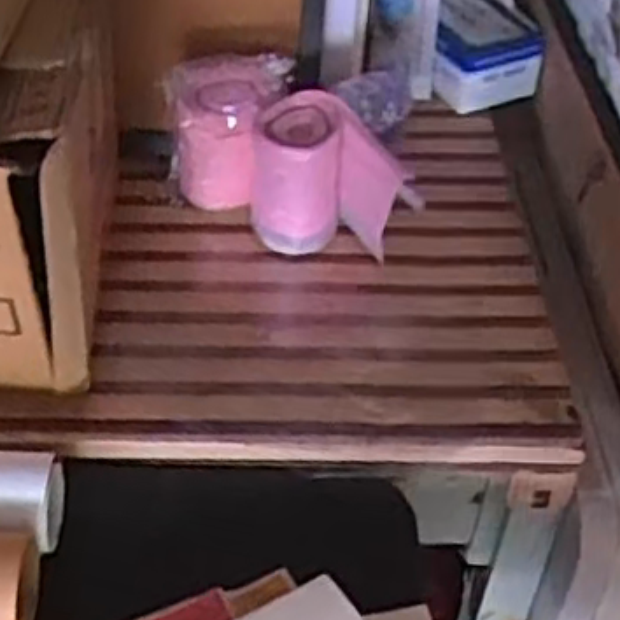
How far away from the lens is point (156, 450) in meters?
0.847

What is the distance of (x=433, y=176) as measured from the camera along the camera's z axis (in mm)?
1103

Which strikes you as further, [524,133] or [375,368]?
[524,133]

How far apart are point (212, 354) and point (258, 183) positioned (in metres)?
0.164

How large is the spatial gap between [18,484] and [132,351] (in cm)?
20.3

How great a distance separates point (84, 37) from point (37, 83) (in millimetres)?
87

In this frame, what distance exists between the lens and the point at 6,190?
2.186ft

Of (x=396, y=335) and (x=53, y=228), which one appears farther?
(x=396, y=335)

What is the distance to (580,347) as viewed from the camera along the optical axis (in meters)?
1.020

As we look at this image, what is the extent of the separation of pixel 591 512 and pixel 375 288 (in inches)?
10.37

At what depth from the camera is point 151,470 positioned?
0.856 meters

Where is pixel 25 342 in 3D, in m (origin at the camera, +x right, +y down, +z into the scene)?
(-0.208, 0.024, 0.783)

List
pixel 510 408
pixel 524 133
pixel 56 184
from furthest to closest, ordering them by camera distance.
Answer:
pixel 524 133
pixel 510 408
pixel 56 184

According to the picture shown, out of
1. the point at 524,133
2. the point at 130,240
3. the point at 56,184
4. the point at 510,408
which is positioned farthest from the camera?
the point at 524,133

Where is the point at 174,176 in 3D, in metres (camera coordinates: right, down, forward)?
(-0.131, -0.129, 1.040)

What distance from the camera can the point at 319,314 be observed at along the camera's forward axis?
3.149 feet

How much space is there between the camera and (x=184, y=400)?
87.6 centimetres

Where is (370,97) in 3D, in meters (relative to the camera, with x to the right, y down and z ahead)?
(0.056, -0.198, 1.015)

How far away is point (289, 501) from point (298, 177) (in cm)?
28.3

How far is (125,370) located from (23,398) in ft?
0.309

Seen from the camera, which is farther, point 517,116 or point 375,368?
point 517,116

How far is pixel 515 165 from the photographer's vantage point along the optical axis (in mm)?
1143

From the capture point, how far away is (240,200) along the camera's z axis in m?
1.038
